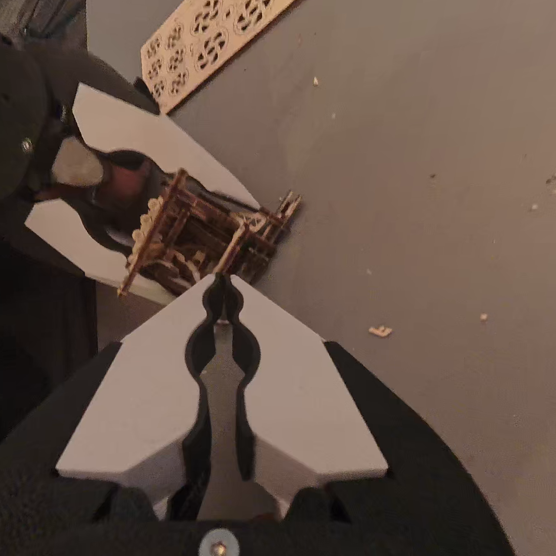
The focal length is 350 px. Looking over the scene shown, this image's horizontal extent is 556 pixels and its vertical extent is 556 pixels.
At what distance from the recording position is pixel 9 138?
15.9 centimetres

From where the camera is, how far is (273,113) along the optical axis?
0.707 feet

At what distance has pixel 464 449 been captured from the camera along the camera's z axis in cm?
12.9

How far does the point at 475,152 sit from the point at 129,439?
159 millimetres

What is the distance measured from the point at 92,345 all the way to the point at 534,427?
276mm

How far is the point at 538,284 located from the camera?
133 mm

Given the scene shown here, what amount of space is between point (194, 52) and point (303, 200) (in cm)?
16.4

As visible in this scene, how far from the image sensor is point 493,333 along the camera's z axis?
0.14m

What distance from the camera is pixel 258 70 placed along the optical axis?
0.23 metres

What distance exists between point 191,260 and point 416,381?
115 millimetres

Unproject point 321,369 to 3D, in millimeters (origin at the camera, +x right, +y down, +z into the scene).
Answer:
(10, 23, 87)

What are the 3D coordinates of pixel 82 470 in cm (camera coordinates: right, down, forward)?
(-3.6, 3.5, 5.5)

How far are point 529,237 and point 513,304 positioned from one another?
2.4 cm

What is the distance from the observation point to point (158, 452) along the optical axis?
6.1 centimetres

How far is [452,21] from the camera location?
174mm

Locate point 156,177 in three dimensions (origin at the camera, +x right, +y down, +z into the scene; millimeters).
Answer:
(-96, -75, 261)

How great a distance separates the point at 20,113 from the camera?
15.7 centimetres
